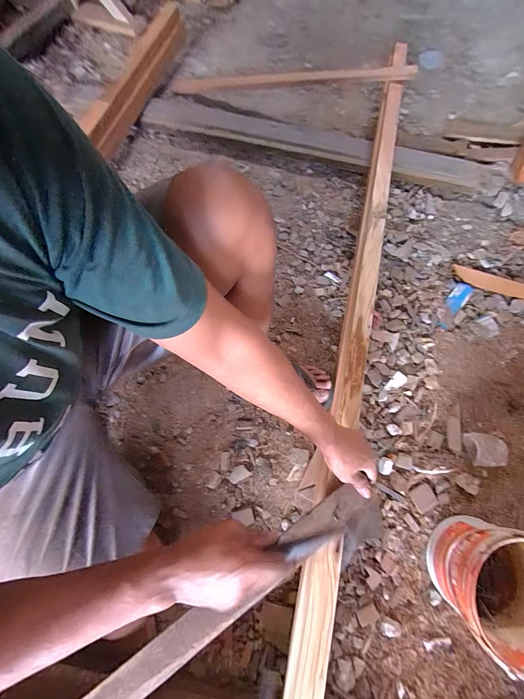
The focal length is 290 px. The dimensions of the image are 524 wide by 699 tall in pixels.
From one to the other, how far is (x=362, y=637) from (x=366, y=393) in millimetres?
487

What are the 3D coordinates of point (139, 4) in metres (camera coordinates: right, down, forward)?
(-0.521, -1.530, 1.424)

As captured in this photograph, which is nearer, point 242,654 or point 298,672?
point 298,672

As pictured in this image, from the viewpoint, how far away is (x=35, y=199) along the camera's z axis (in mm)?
181

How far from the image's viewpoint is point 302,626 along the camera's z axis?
458 mm

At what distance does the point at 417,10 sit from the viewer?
4.474ft

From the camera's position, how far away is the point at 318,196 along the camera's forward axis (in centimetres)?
98.9

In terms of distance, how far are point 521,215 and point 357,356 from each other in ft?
2.769

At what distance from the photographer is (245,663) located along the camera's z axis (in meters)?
0.545

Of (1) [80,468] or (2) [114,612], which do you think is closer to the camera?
(2) [114,612]

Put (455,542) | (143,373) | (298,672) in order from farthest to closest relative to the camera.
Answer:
(143,373) → (455,542) → (298,672)

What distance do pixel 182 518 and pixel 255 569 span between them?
14.46 inches

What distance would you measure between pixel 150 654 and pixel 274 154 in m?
1.322

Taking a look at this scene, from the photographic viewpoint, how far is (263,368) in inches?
14.87

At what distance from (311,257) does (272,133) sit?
1.642 feet

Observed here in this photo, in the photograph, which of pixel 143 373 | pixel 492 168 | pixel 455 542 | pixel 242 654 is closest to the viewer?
pixel 455 542

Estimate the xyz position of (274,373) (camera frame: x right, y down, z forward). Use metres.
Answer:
(0.021, 0.032, 0.385)

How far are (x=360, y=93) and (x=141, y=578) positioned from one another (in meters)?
1.516

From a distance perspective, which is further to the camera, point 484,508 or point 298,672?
point 484,508

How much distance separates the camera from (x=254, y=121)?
1079mm

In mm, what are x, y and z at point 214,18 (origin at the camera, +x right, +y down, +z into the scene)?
(-204, -1548, 1459)

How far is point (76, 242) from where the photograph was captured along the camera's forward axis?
21.0 centimetres

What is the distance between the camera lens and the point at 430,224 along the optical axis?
916 mm
